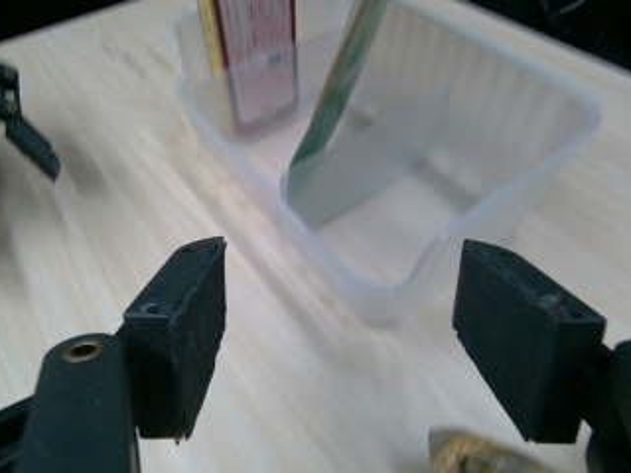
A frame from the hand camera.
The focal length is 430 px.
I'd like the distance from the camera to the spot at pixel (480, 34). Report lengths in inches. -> roughly 17.1 inches
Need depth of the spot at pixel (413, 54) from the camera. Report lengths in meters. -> roughly 0.289 meters
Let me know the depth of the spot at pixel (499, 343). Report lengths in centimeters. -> roughly 8.3 centimeters
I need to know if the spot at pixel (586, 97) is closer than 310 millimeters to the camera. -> yes
